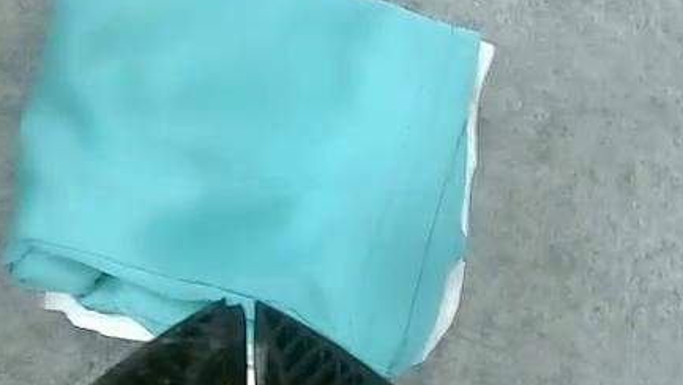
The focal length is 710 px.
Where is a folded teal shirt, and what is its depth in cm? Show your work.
Position in the image: (234, 125)
Edges: (25, 105), (469, 187)
Span in pixels = √((469 − 25)² + (187 − 105)²) = 452 px
Physical span ≈ 16.9 cm
Depth = focal length × physical span / span in pixels = 710 × 16.9 / 452 = 26.5 cm
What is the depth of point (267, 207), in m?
0.258
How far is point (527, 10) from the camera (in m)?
0.346
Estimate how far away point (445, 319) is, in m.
0.298
